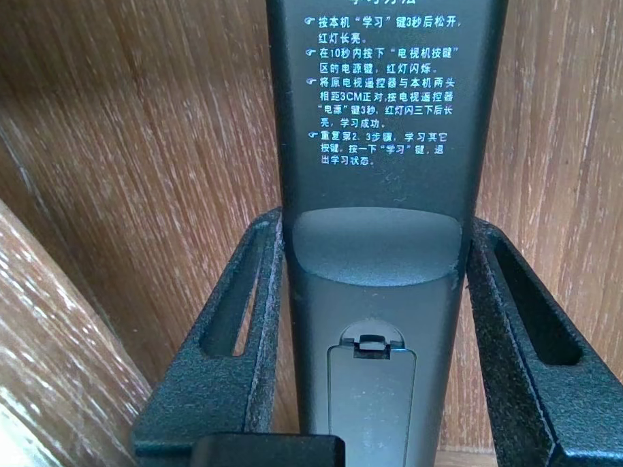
1. Is it the wooden drawer at (x=584, y=159) or the dark grey plastic remote control at (x=380, y=146) that's closer to the camera? Tell me briefly.
Closer: the dark grey plastic remote control
2. What is the depth value of the surface at (x=141, y=186) in cm? No need to be exact. Answer in a sentence.
The camera is 15 cm from the surface at (x=141, y=186).
3. Does the surface at (x=129, y=295) appear closer to the camera than the surface at (x=37, y=381) in this picture? (Y/N)
N.
4. What is the distance between the camera and the surface at (x=205, y=41) in cm? No need to be exact. Answer in a sentence.
Its depth is about 12 cm.
5. At what distance from the camera does the surface at (x=491, y=264) appear in cm? No need to be exact. Tell me briefly.
Somewhere near 9 cm.
